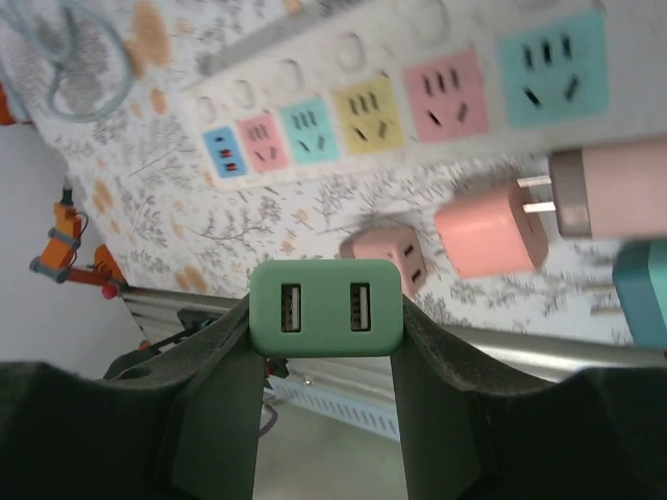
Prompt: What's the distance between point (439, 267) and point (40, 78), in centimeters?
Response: Looks like 52 centimeters.

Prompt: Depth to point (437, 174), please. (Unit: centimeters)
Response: Looks like 23 centimeters.

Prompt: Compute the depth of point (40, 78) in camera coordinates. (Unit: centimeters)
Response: Depth: 49 centimeters.

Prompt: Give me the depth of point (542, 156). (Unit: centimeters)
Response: Maybe 19 centimeters.

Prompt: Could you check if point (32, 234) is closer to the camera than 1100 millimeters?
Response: yes

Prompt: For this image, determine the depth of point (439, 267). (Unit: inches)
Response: Roughly 10 inches from the viewpoint.

